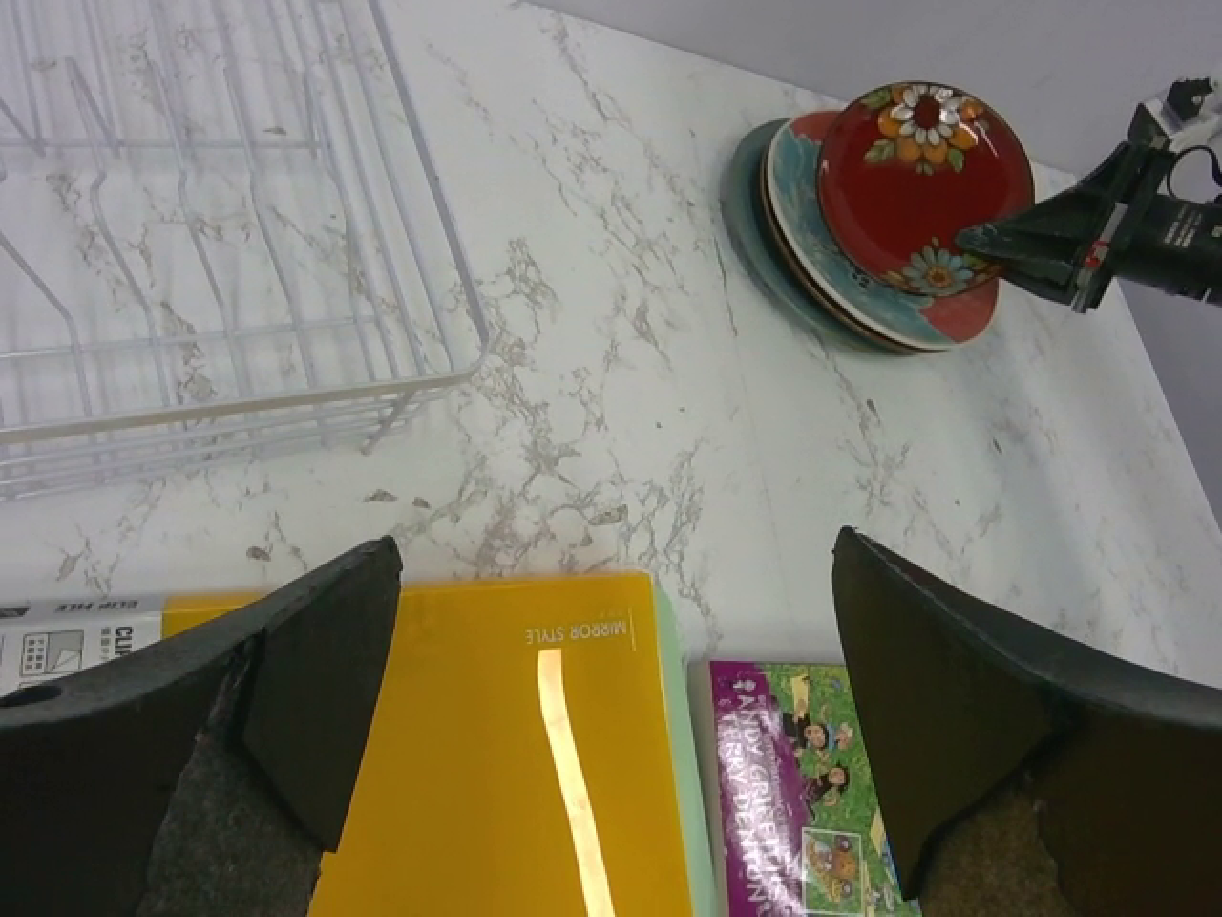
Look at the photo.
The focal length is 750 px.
From this vantage point, how far off is the dish rack near (235, 277)? 38.6 cm
the red flowered plate near (923, 163), width 13.2 cm
